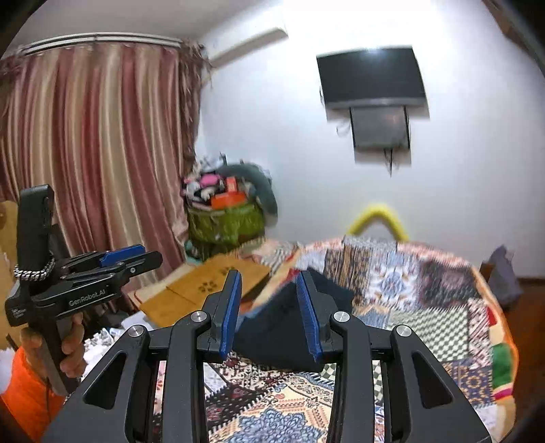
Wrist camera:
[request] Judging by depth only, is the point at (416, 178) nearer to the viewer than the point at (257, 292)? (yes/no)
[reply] no
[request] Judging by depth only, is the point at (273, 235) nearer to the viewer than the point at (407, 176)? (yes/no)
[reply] no
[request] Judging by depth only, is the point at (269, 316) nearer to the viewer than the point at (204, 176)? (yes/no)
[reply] yes
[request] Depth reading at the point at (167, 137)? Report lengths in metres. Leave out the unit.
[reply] 1.68
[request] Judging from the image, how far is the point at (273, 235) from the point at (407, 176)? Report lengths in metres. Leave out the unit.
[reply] 1.30
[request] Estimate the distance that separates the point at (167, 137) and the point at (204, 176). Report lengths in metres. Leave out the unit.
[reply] 0.54
